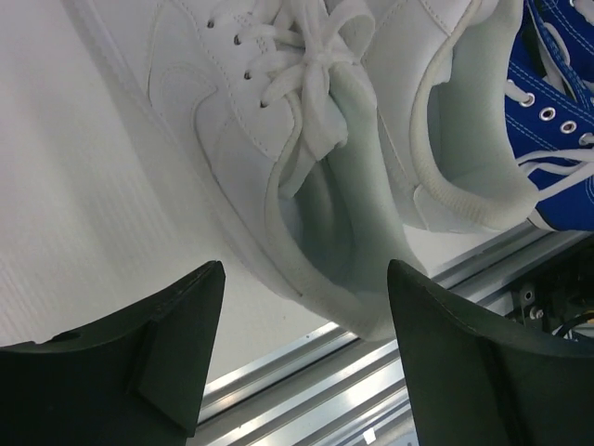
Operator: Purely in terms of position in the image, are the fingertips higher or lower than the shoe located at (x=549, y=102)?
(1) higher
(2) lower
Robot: 2
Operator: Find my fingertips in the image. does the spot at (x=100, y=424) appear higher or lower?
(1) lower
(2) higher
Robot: 1
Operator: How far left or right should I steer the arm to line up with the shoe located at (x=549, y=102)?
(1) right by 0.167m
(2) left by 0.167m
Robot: 1
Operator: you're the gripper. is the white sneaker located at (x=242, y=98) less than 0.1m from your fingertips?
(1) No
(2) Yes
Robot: 2
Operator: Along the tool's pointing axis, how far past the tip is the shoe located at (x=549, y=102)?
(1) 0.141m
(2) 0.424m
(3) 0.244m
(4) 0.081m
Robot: 1
